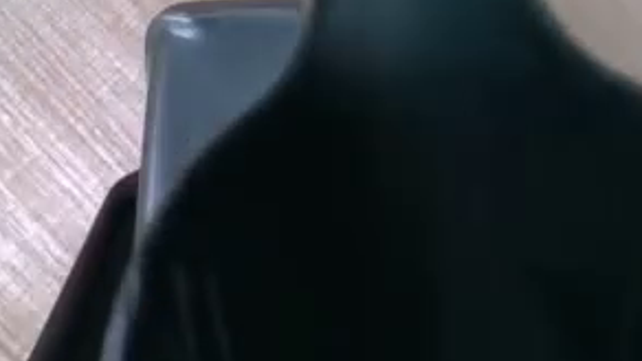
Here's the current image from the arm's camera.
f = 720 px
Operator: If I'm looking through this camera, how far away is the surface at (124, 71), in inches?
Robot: 9.0
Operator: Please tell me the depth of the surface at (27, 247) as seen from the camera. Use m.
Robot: 0.199
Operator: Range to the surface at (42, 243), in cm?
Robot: 20.1
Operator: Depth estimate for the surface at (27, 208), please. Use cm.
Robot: 20.1
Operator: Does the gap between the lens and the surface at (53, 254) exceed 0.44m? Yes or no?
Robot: no
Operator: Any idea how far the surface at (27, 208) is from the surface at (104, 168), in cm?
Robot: 2.7
